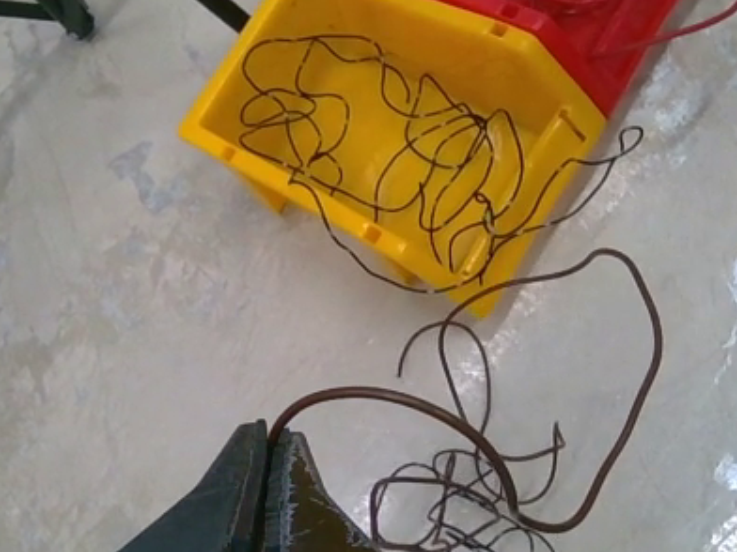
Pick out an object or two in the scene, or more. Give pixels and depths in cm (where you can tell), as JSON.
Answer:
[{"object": "yellow bin", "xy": [243, 74], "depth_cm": 38.9}, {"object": "cables", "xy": [469, 509]}]

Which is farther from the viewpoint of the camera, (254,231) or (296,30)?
(254,231)

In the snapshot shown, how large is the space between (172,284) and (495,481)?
222 millimetres

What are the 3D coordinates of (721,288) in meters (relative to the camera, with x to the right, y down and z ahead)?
(0.174, 0.007, 0.376)

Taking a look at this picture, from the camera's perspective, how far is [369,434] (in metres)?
0.393

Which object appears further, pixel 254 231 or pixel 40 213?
pixel 40 213

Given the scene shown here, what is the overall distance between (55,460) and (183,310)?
12.2 centimetres

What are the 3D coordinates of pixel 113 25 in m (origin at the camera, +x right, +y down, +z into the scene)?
(-0.178, -0.175, 0.509)

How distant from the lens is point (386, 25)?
0.393 metres

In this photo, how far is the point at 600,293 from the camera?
0.388 metres

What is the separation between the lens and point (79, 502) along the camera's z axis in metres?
0.418

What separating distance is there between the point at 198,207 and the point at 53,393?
148mm

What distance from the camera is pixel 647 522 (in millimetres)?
353

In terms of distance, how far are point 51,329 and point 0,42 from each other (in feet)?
0.756

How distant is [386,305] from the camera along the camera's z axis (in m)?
0.411

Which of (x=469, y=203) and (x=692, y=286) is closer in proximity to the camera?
(x=692, y=286)

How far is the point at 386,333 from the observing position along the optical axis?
406 mm

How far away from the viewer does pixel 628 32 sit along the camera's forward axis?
381 mm
